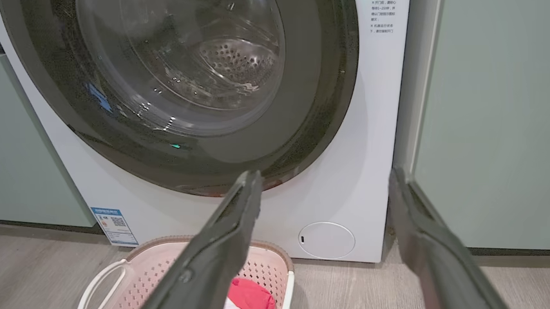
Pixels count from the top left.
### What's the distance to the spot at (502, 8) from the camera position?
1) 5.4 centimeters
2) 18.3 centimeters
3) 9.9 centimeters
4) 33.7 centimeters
4

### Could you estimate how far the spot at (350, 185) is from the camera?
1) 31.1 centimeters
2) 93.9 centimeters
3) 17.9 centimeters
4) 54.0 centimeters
4

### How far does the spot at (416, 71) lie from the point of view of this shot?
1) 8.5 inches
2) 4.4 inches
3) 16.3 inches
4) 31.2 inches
3

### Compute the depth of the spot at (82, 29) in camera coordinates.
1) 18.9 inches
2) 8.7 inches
1

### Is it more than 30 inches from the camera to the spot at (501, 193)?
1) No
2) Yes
1

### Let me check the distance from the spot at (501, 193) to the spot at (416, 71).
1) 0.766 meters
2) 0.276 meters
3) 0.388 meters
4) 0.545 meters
2

